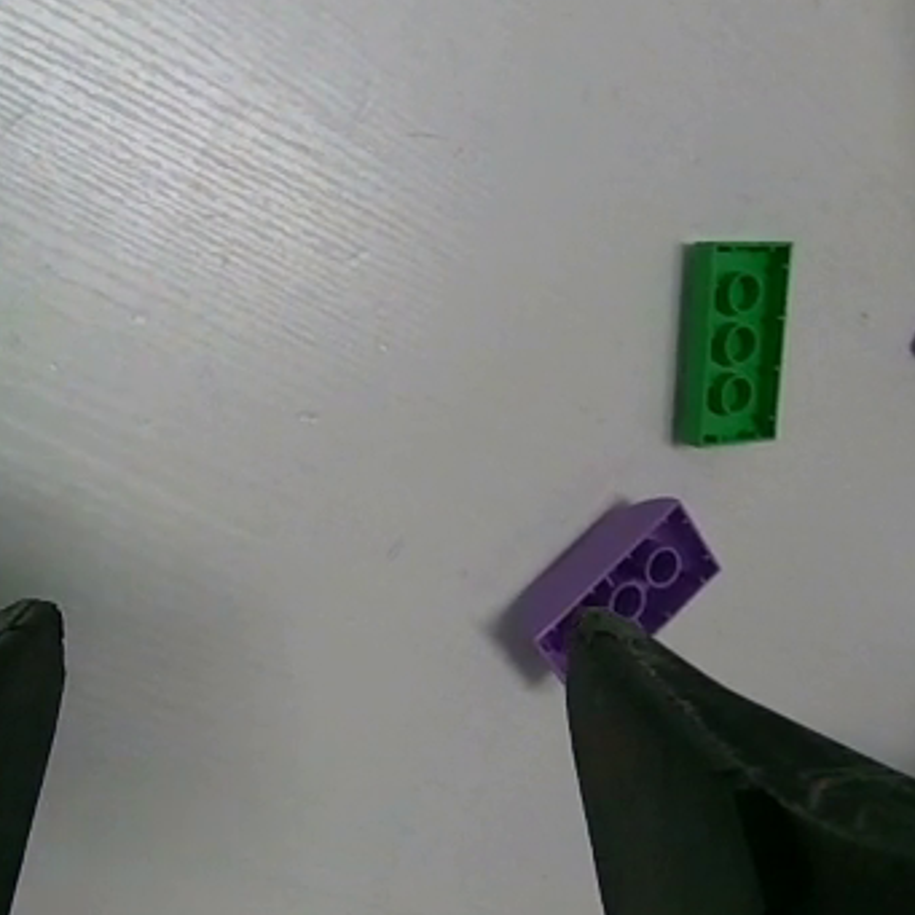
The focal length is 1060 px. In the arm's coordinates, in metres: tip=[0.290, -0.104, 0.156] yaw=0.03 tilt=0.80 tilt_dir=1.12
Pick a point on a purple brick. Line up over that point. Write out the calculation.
Purple brick: at (639, 564)
Where the gripper would land: (101, 478)
Offset right in the image ≈ 0.157 m
Offset up in the image ≈ -0.034 m
Image right, in the arm's axes = (cos(yaw), sin(yaw)) = (cos(0.03), sin(0.03)) = (1.000, 0.030)
Image up, in the arm's axes = (-sin(yaw), cos(yaw)) = (-0.030, 1.000)
Move = offset right * image right + offset up * image up = 0.157 * (1.000, 0.030) + (-0.034) * (-0.030, 1.000) = (0.158, -0.029) m
Target = tip + move = (0.290, -0.104) + (0.158, -0.029) = (0.448, -0.133) m
Distance to move = sqrt(0.158^2 + (-0.029)^2) = 0.161 m
Lined up before the move (within 0.02 m)? 0.161 >= 0.02, so no
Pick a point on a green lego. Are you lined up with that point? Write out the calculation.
Green lego: at (733, 283)
Where the gripper would land: (101, 478)
Offset right in the image ≈ 0.193 m
Offset up in the image ≈ 0.050 m
Image right, in the arm's axes = (cos(yaw), sin(yaw)) = (cos(0.03), sin(0.03)) = (1.000, 0.030)
Image up, in the arm's axes = (-sin(yaw), cos(yaw)) = (-0.030, 1.000)
Move = offset right * image right + offset up * image up = 0.193 * (1.000, 0.030) + 0.050 * (-0.030, 1.000) = (0.192, 0.056) m
Target = tip + move = (0.290, -0.104) + (0.192, 0.056) = (0.482, -0.048) m
Distance to move = sqrt(0.192^2 + 0.056^2) = 0.200 m
Lined up (within 0.02 m)? 0.200 >= 0.02, so no
